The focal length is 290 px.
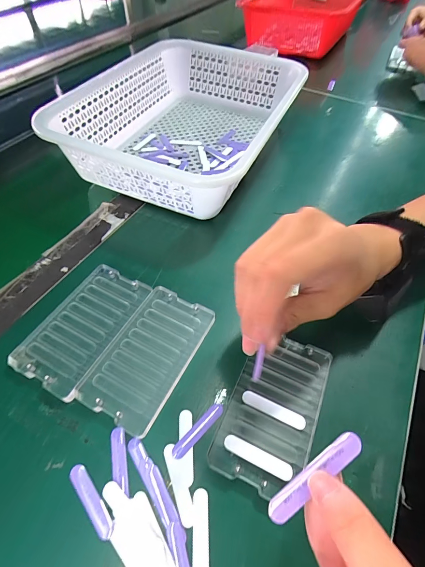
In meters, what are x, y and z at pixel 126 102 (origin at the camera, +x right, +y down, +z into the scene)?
(-0.136, -0.285, 0.461)

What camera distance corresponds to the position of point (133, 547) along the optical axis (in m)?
0.189

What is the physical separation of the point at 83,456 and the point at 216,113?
1.828 feet

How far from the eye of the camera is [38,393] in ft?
0.797

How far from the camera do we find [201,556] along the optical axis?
18.9 centimetres

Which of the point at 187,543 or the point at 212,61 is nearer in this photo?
the point at 187,543

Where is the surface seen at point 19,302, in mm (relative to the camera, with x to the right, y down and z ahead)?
(-195, 19, 294)

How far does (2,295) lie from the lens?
299 millimetres

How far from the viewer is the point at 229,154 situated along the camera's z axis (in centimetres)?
44.9

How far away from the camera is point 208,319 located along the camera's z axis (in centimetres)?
28.1

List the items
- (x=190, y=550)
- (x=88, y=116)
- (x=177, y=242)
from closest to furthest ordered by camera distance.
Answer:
(x=190, y=550) → (x=177, y=242) → (x=88, y=116)

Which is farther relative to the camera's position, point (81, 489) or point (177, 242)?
point (177, 242)

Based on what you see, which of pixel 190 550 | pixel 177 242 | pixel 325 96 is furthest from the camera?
pixel 325 96

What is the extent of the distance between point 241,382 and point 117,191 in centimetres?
29.1

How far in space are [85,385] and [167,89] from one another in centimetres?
53.5

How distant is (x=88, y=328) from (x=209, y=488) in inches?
6.50

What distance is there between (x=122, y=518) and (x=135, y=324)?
0.142 m

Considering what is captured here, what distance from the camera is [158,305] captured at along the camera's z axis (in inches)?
11.22

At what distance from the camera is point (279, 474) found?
0.207 m

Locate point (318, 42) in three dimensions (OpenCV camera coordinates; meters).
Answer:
(0.334, -0.755, 0.918)

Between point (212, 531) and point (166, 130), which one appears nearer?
point (212, 531)

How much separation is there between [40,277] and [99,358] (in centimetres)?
12.7

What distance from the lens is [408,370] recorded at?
26.4 cm
